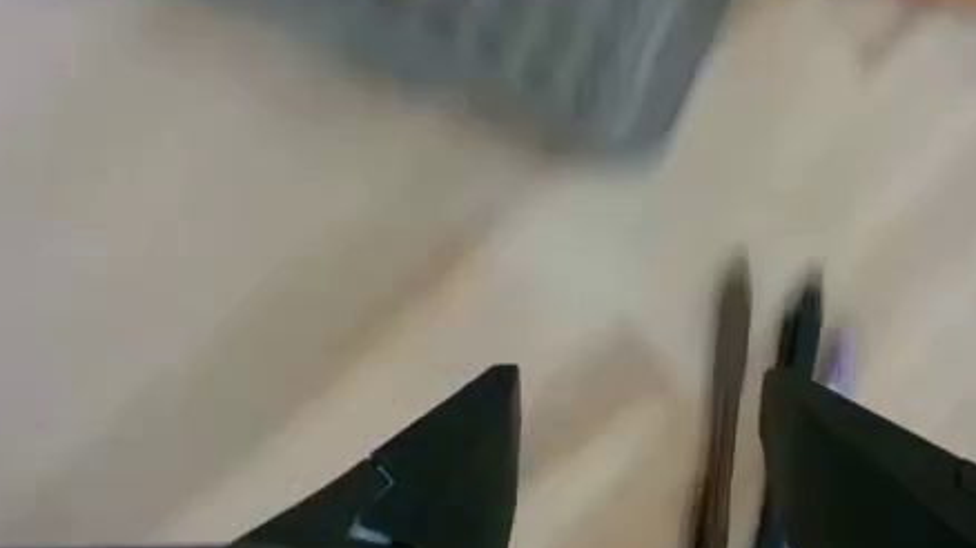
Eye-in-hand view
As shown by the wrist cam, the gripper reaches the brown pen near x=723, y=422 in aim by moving down.
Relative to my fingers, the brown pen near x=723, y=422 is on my right.
